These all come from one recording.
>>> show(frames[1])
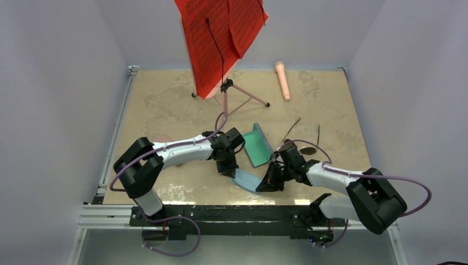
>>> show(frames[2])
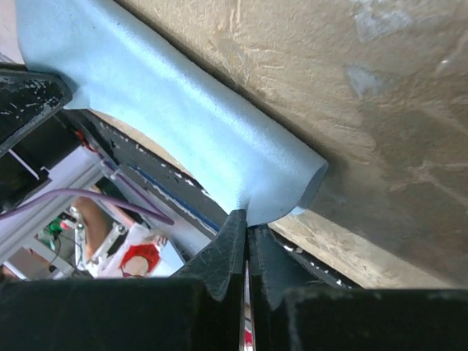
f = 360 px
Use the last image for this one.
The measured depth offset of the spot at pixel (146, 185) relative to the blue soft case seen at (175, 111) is 28.2 cm.
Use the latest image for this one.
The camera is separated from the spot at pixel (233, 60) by 10.2 cm.
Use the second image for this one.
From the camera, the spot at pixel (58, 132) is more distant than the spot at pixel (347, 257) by 28.9 cm.
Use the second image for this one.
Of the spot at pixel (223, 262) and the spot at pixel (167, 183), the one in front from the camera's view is the spot at pixel (223, 262).
